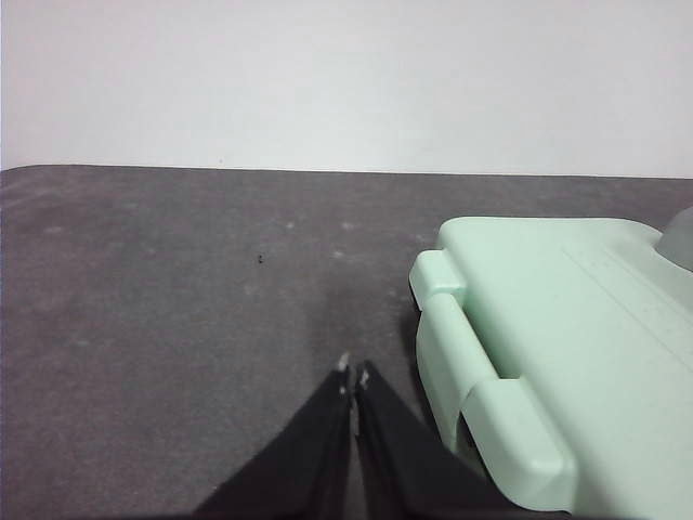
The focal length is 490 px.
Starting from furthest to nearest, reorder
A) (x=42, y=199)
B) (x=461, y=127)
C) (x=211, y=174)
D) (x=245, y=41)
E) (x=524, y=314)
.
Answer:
1. (x=461, y=127)
2. (x=211, y=174)
3. (x=245, y=41)
4. (x=42, y=199)
5. (x=524, y=314)

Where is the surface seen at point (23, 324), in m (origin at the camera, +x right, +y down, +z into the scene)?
(-0.237, 0.046, 0.353)

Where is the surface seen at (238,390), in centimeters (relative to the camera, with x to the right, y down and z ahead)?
(-7.3, 8.2, 31.0)

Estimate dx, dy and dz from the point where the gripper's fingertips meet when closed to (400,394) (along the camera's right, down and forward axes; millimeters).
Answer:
(29, 59, 183)

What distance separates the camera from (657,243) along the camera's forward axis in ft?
1.071

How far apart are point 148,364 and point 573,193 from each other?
1.969 ft

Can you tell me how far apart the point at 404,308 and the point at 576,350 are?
19.2 cm

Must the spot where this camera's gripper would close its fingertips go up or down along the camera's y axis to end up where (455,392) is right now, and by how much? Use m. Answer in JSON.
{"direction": "down", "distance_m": 0.036}

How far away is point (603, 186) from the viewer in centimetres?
72.9

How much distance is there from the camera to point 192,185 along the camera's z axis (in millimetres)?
628

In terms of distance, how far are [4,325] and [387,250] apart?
0.323m

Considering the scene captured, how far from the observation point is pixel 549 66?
689mm

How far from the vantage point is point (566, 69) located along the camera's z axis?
69.5cm

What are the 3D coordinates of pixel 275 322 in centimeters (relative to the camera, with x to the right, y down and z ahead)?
(-6.1, 4.7, 37.6)

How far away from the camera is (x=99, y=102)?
2.087ft

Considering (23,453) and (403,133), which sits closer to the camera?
(23,453)

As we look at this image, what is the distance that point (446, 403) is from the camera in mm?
249

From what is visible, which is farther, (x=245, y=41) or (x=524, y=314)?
(x=245, y=41)

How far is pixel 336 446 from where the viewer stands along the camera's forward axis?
0.090 m

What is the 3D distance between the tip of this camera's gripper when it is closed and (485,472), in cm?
10.8

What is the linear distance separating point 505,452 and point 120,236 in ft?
1.393

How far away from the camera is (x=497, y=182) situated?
71.6cm

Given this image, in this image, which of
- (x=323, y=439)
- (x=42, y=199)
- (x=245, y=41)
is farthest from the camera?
(x=245, y=41)

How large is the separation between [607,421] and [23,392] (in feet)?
1.030

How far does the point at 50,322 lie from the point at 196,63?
1.319 ft

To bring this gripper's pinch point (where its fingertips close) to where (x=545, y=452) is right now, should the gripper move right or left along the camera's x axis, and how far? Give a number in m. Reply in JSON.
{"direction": "right", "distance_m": 0.070}

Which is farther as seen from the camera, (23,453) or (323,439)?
(23,453)
